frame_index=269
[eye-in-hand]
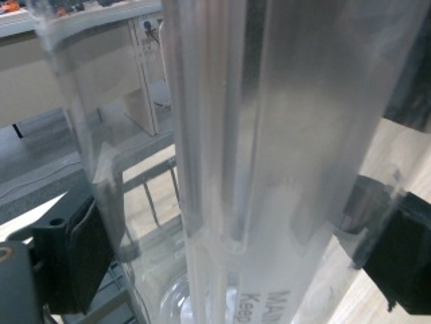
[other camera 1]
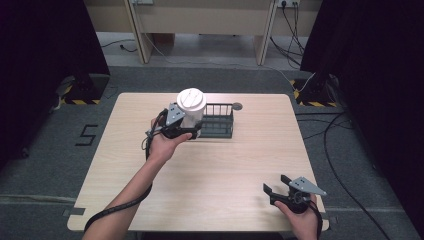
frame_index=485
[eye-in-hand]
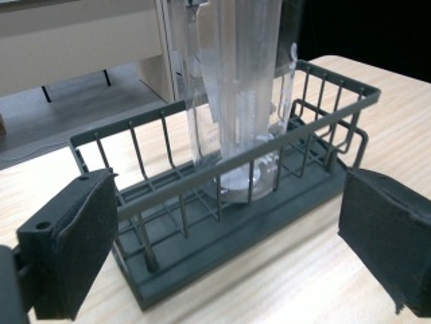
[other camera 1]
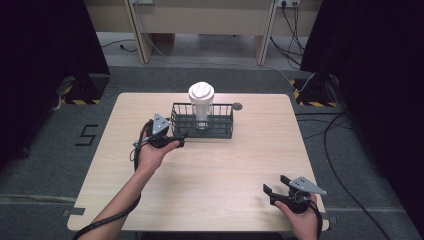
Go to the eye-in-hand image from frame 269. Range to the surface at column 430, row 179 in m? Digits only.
0.34

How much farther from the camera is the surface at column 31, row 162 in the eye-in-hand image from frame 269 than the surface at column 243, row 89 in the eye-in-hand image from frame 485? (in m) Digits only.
1.48

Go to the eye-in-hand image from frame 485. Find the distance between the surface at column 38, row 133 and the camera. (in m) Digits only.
1.65

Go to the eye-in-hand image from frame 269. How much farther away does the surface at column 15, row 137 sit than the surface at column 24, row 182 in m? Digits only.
0.41

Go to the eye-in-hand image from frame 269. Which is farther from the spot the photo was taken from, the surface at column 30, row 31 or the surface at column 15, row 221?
surface at column 30, row 31

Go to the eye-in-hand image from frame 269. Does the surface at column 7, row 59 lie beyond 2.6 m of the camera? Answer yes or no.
No.

